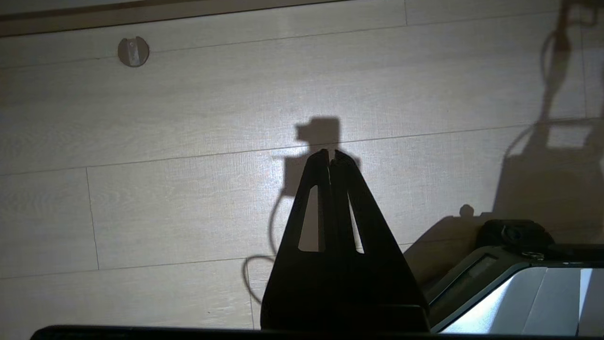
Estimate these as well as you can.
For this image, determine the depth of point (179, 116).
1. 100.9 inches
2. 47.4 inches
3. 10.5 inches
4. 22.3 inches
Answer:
4
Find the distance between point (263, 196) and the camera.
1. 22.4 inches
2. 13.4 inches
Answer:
1
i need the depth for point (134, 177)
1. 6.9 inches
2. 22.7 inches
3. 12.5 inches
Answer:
2
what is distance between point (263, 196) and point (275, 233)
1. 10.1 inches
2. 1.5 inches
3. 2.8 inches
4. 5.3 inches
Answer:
3
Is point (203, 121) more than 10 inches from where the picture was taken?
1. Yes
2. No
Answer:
1
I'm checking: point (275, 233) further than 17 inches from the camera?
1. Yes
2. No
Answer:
1
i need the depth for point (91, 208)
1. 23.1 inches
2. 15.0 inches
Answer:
1
